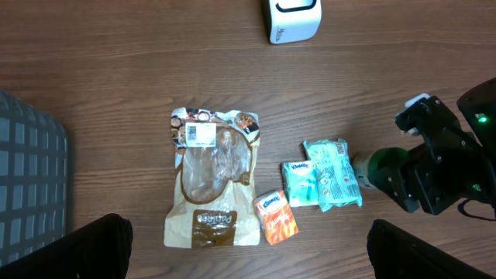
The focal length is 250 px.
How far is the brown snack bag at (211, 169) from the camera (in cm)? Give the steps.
Actual span ≈ 21.8 cm
Edge pixels: (211, 112), (211, 246)
Span in pixels = 246 − 112 = 134 px
Depth = focal length × actual span ÷ span in pixels = 250 × 21.8 ÷ 134 = 40.7 cm
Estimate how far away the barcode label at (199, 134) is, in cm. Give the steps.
Actual span ≈ 4.7 cm
Edge pixels: (186, 134), (215, 134)
Span in pixels = 215 − 186 = 29 px
Depth = focal length × actual span ÷ span in pixels = 250 × 4.7 ÷ 29 = 40.5 cm
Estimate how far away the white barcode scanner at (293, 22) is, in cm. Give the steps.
Actual span ≈ 9.4 cm
Edge pixels: (265, 22), (319, 22)
Span in pixels = 319 − 265 = 54 px
Depth = focal length × actual span ÷ span in pixels = 250 × 9.4 ÷ 54 = 43.5 cm
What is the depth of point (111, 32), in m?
0.46
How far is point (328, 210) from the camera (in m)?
0.44
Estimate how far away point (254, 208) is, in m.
0.40
